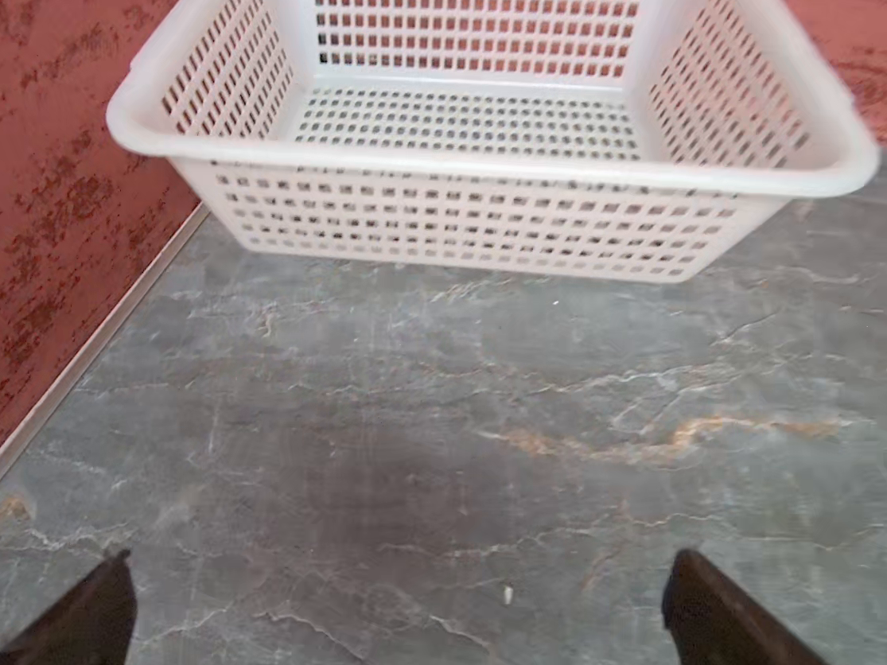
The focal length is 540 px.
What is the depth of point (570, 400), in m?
0.276
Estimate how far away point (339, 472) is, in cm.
25.4
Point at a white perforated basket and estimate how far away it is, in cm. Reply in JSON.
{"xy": [468, 219], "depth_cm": 27.4}
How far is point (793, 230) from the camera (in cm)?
34.8
